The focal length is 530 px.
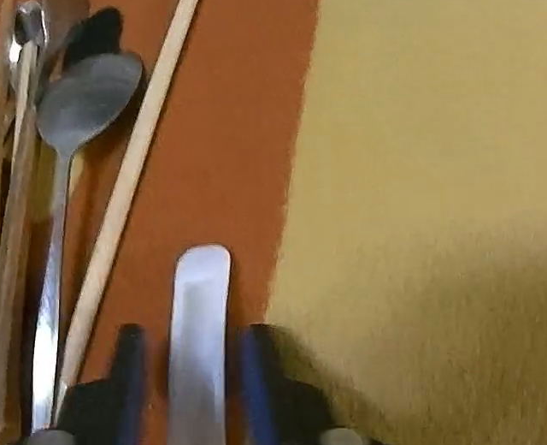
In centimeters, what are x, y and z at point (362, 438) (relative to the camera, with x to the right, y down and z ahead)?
(1.6, 3.6, 8.3)

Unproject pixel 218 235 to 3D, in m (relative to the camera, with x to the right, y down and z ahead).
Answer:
(-0.015, 0.004, 0.144)

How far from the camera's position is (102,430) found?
0.271 ft

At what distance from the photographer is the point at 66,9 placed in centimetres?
19.2

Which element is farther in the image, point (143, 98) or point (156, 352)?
point (143, 98)

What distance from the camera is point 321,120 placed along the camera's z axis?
14.7 centimetres

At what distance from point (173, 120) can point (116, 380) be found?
0.297 feet

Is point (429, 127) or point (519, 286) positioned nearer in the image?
point (519, 286)

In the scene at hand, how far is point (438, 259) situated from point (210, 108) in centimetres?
8.2

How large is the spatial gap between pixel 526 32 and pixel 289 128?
7.8 cm

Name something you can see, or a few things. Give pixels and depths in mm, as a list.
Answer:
- white ceramic spoon (200, 422): 120 mm
- single light chopstick (155, 113): 163 mm

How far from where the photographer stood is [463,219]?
126 mm

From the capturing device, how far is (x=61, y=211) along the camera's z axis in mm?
153

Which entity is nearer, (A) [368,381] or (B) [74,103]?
(A) [368,381]

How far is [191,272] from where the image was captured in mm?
139

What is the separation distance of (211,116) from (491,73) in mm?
85

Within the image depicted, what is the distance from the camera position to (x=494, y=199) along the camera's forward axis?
12.5 centimetres

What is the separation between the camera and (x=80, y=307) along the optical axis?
0.473ft
